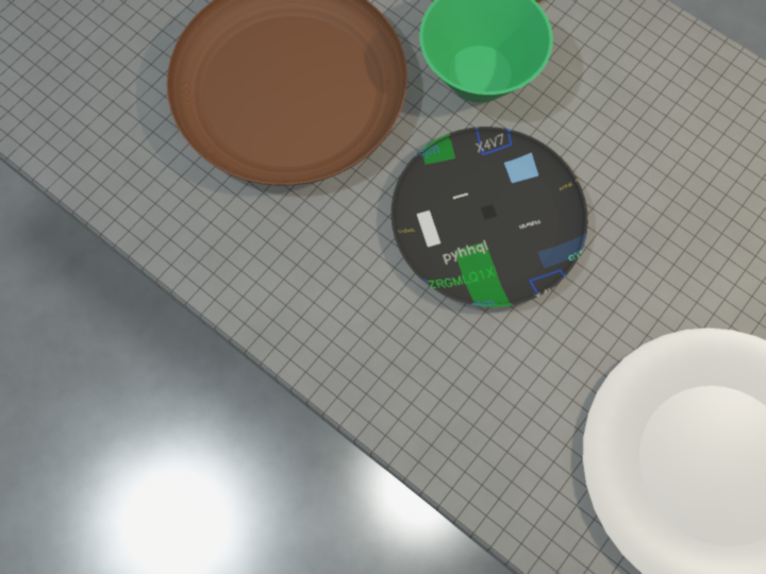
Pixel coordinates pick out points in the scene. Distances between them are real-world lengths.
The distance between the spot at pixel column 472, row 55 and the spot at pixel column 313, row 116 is 19.1 cm.
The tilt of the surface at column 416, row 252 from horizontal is 25°.
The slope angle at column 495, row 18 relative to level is 65°.
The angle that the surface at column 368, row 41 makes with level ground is 27°.
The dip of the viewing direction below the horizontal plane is 71°.
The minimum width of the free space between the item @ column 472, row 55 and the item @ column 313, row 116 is 2.7 cm.
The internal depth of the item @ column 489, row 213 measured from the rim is 1.5 cm.
